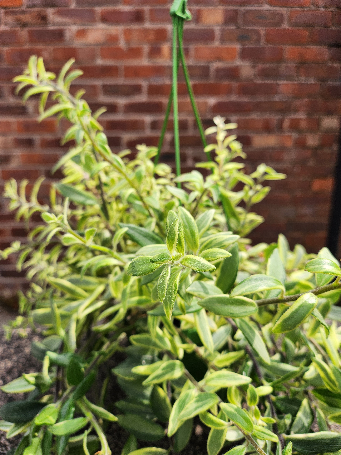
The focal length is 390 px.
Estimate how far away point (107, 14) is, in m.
1.892
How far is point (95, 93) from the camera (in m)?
2.014
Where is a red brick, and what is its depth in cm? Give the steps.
Position in the image: (145, 35)
Opposite edges: (124, 36), (168, 35)
Apparent span = sqrt((168 - 124)^2 + (36 - 35)^2) = 44 px
Real span: about 21.5 cm
Distance = focal length * real span / apparent span = 390 * 21.5 / 44 = 190.6 cm
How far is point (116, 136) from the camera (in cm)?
210.1
